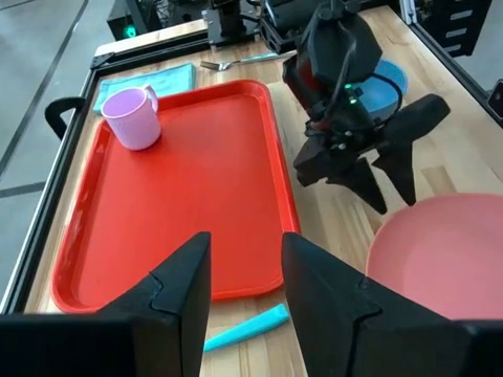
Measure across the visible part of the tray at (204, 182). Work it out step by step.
True size ≈ 35.5 cm
Opposite edges: (75, 204), (288, 184)
Apparent size = sqrt((288 - 75)^2 + (204 - 184)^2) = 214 px
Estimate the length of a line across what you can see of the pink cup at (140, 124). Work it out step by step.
True size ≈ 11.0 cm
Opposite edges: (120, 90), (152, 143)
Apparent size = sqrt((152 - 120)^2 + (143 - 90)^2) = 62 px
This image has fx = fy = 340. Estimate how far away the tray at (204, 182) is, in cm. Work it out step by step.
Distance = focal length * true size / apparent size = 340 * 35.5 / 214 = 56.4 cm
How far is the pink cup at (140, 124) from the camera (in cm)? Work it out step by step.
Distance = focal length * true size / apparent size = 340 * 11.0 / 62 = 60.3 cm
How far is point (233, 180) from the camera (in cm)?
54.4
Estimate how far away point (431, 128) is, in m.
0.324
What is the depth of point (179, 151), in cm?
61.8
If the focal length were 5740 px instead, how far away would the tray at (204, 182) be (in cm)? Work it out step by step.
Distance = focal length * true size / apparent size = 5740 * 35.5 / 214 = 952.2 cm
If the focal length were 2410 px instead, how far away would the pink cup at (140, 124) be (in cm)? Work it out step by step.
Distance = focal length * true size / apparent size = 2410 * 11.0 / 62 = 427.6 cm
